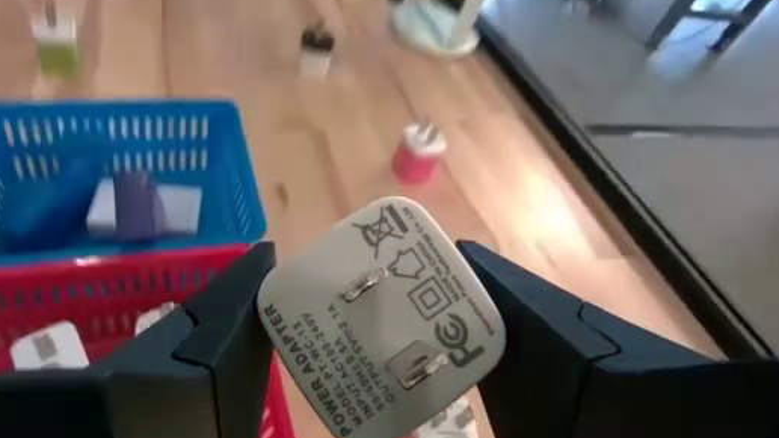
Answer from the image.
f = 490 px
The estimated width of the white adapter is 0.033 m.
